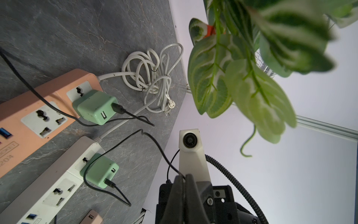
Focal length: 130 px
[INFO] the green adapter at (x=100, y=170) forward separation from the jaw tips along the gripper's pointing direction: 9 cm
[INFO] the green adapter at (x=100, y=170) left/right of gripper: left
